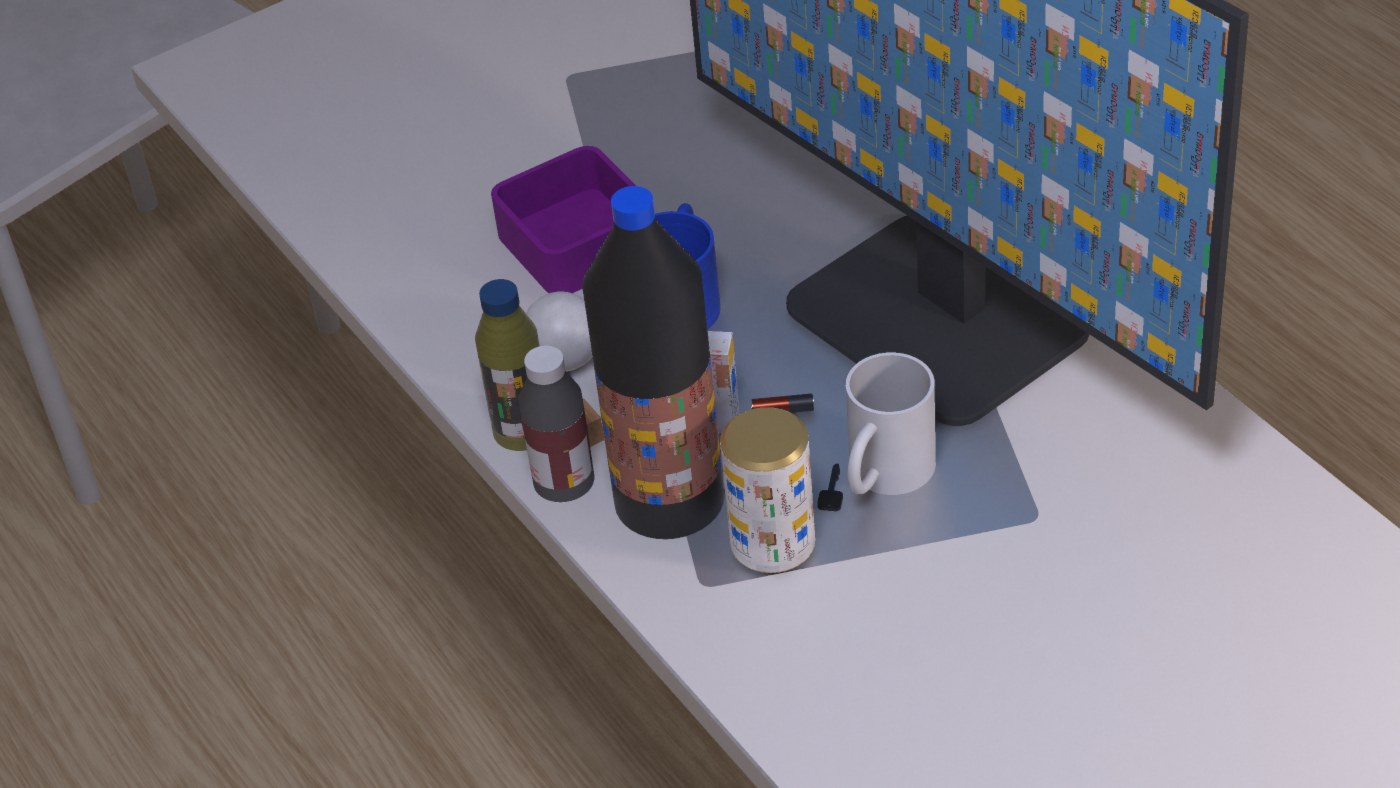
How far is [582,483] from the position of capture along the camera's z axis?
6.660 feet

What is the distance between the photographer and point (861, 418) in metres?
1.966

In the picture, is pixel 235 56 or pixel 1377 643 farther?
pixel 235 56

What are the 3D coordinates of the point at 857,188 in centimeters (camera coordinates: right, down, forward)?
(14.1, -18.4, 228.1)

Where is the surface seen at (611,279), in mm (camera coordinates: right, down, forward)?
(-64, -82, 1833)

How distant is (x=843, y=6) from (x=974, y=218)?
0.644 feet

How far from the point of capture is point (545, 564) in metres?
2.926

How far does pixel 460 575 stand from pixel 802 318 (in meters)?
0.894

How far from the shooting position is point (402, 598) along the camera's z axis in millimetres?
2906

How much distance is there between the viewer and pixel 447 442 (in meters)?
3.079

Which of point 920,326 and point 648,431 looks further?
point 920,326

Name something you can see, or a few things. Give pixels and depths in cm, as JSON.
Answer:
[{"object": "tray", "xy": [559, 215], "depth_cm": 228.1}, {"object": "battery", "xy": [786, 403], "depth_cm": 207.7}]

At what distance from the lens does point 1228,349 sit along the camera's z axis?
3089 mm

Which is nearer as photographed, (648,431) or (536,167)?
(648,431)

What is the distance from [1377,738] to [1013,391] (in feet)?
1.399

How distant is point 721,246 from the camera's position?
2.239 meters

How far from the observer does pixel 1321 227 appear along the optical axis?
3.232 meters

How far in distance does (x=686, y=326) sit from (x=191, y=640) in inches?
48.01
